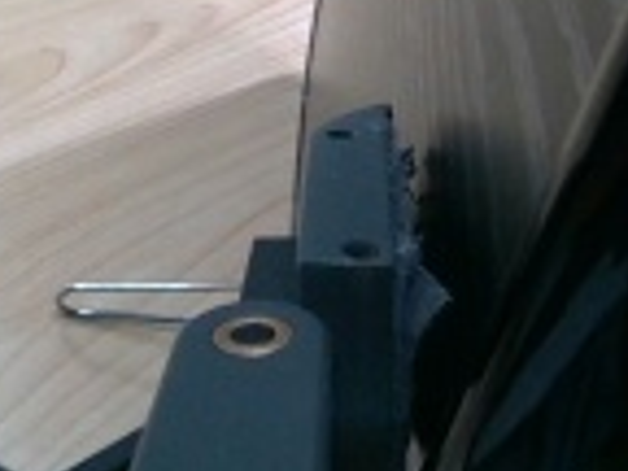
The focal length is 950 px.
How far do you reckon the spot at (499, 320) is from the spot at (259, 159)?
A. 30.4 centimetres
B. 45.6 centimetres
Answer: A.
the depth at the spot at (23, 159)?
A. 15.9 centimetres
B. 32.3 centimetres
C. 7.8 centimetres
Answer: B.
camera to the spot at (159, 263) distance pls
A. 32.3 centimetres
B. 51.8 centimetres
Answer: A.
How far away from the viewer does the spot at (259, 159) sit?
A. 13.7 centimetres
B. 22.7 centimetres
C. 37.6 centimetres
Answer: C.
